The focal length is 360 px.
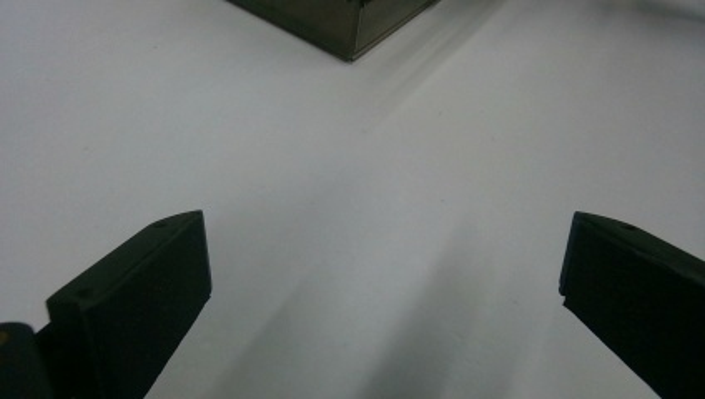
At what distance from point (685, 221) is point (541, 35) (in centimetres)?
16.2

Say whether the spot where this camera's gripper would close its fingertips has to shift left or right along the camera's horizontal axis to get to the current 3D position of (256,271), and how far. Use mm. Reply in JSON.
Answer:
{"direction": "left", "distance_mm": 45}

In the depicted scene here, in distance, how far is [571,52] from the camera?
0.844 ft

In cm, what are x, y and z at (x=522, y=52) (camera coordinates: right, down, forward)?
(11.8, -10.2, 24.8)

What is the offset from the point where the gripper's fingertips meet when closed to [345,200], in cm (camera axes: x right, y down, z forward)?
(-1.3, -0.7, 4.4)

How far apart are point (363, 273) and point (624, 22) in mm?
324

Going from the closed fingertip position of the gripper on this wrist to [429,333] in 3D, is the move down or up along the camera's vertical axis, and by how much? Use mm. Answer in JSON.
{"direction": "down", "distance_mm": 40}

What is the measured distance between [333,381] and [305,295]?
3.0 cm

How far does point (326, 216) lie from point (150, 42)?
150 mm

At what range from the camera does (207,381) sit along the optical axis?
0.111 meters

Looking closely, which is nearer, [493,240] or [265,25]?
[493,240]

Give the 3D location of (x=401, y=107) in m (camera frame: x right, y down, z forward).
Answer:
(0.027, -0.051, 0.198)

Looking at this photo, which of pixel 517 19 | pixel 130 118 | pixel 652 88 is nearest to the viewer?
pixel 130 118

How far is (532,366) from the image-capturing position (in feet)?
0.415

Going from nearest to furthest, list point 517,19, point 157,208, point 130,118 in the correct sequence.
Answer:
point 157,208 < point 130,118 < point 517,19

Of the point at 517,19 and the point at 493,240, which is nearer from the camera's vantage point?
the point at 493,240

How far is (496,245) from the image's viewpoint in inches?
6.05

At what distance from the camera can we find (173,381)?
110 millimetres

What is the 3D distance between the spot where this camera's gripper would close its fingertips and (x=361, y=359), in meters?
0.047

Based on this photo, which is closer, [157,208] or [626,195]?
[157,208]

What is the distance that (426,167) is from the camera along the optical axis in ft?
0.573

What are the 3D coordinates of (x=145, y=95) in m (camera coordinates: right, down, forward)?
(-0.103, -0.052, 0.178)

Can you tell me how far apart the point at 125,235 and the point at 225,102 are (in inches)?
3.21

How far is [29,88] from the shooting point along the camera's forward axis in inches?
6.72

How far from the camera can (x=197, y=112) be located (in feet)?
0.577

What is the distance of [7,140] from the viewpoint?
0.501 feet

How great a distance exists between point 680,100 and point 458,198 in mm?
197
